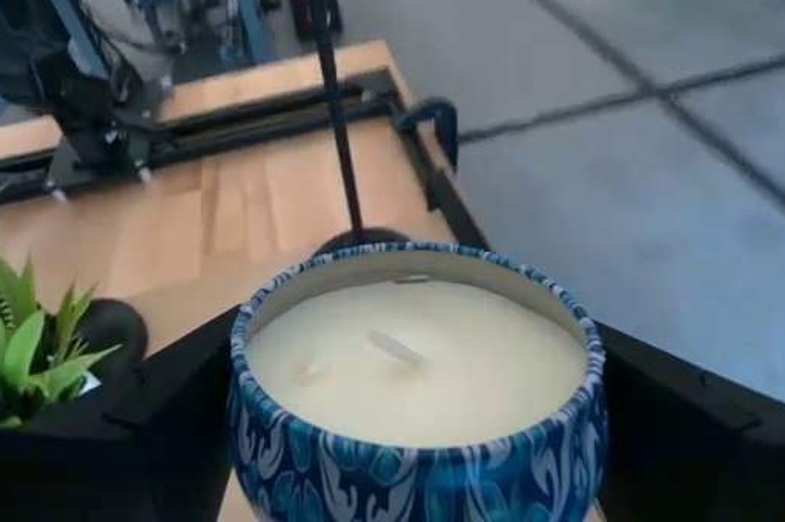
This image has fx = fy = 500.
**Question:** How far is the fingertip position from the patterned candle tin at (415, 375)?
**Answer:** The Euclidean distance from the gripper fingertips to the patterned candle tin at (415, 375) is 2.8 cm.

